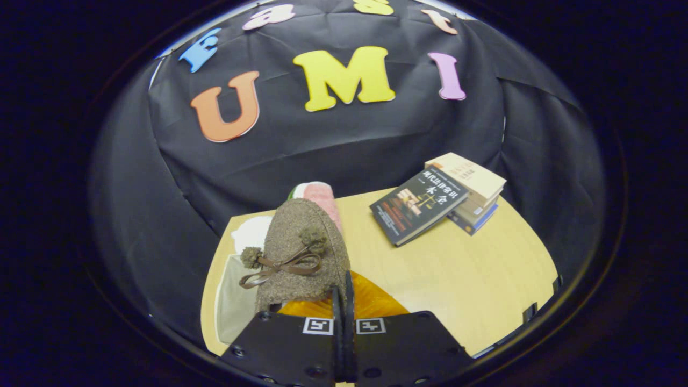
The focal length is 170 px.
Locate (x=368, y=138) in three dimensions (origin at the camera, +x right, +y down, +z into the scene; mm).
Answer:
(79, -269, 669)

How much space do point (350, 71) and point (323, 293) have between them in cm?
73.1

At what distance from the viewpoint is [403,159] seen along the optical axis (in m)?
0.74

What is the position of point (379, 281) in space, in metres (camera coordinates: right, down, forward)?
(0.075, 0.238, 0.371)

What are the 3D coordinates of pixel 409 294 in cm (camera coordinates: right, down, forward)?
(13.9, 25.9, 32.1)

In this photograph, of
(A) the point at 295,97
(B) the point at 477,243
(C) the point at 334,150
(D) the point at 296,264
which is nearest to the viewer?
(D) the point at 296,264

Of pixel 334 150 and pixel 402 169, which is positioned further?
pixel 402 169

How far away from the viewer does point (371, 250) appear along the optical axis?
1.520 feet

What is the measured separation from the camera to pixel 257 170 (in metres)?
0.66

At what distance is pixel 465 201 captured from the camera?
43.2 centimetres

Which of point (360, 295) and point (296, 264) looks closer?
point (360, 295)

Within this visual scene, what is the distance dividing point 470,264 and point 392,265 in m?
0.22

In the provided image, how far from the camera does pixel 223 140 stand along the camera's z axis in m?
0.55

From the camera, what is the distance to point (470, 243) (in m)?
0.40

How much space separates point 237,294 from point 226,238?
1.471ft

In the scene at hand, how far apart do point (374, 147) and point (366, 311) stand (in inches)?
27.43

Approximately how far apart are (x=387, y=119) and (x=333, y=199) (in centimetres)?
43.4

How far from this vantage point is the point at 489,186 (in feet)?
1.34

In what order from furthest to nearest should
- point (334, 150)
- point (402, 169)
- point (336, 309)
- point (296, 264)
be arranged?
point (402, 169)
point (334, 150)
point (296, 264)
point (336, 309)

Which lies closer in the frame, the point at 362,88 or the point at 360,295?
the point at 360,295

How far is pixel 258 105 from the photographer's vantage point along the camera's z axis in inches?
20.09

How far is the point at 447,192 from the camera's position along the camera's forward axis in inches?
17.37

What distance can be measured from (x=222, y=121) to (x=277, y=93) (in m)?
0.27
